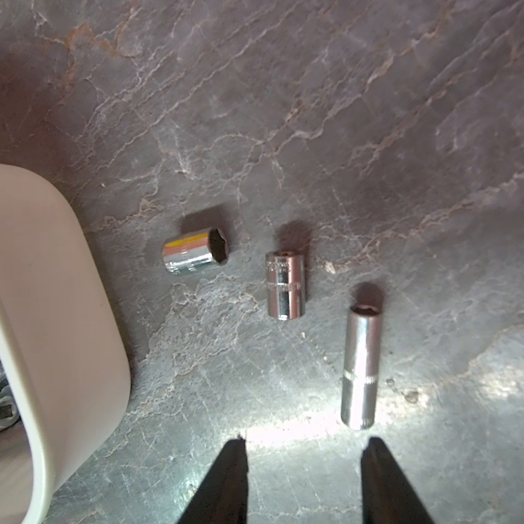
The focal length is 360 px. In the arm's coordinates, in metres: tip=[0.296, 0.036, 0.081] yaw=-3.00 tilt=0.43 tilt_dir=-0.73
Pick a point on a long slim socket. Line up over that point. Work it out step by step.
Long slim socket: pixel (364, 314)
Spot straight below the gripper: (341, 363)
Offset right in the image ≈ 0.009 m
Offset up in the image ≈ 0.021 m
Image right, in the arm's axes = (cos(yaw), sin(yaw)) = (cos(-3.00), sin(-3.00)) = (-0.990, -0.141)
Image up, in the arm's axes = (-sin(yaw), cos(yaw)) = (0.141, -0.990)
Move = offset right · image right + offset up · image up = 0.009 · (-0.990, -0.141) + 0.021 · (0.141, -0.990) = (-0.006, -0.022) m
Goal = tip + move = (0.296, 0.036) + (-0.006, -0.022) = (0.290, 0.014) m
Length of the move = √((-0.006)² + (-0.022)²) = 0.023 m
Lined up before moving (within 0.02 m)? 0.023 ≥ 0.02, so no
